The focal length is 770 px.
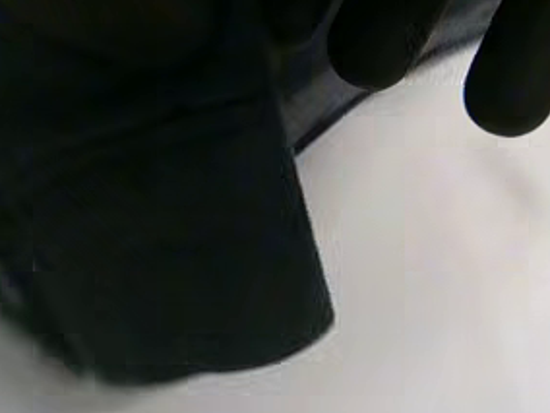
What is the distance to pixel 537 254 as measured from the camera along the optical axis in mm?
290

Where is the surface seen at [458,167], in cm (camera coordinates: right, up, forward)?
(6.7, 1.4, 27.9)

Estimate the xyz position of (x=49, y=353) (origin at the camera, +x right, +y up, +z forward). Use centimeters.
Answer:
(-5.2, -3.4, 18.3)

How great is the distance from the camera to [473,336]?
261 millimetres

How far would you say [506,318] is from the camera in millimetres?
272

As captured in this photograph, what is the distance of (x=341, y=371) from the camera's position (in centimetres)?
22.7

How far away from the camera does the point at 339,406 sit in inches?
8.81

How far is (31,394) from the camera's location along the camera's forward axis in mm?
178

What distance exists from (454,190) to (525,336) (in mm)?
56

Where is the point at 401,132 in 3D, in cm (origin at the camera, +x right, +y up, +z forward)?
(4.5, 2.6, 26.8)

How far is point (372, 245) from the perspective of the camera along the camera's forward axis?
0.809 feet

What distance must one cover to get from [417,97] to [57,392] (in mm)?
163

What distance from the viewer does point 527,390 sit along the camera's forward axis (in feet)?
0.88

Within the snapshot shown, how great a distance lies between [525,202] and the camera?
29.6cm
